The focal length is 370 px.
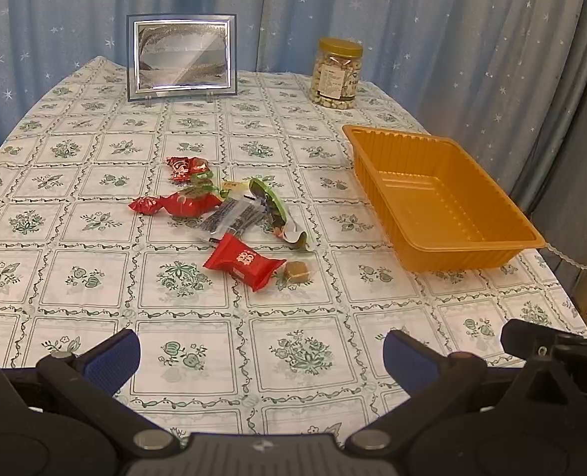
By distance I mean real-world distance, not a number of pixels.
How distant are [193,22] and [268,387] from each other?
65.3cm

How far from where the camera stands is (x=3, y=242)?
329 millimetres

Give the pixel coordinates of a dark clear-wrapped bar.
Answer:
[232,218]

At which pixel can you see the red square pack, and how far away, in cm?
(244, 265), 34.4 cm

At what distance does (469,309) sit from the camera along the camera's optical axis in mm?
379

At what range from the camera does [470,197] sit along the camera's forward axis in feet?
1.711

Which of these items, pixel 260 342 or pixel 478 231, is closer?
pixel 260 342

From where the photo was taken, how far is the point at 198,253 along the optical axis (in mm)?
379

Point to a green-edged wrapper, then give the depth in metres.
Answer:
(272,199), 0.421 metres

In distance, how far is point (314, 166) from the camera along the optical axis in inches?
21.65

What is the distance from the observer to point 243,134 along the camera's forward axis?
1.928 feet

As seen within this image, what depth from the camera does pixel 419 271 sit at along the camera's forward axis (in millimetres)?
409

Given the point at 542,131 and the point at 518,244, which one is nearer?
the point at 518,244

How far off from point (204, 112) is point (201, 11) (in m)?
0.414

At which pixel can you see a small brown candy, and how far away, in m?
[296,271], 0.369 m

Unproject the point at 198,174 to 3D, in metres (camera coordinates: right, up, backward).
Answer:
(-0.120, 0.082, -0.464)

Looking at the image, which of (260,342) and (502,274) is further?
(502,274)

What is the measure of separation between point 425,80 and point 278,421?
1.142 meters

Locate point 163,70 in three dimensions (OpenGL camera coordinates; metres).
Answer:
(-0.239, 0.319, -0.625)

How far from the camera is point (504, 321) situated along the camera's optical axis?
0.371m

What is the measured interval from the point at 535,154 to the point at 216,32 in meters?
1.297
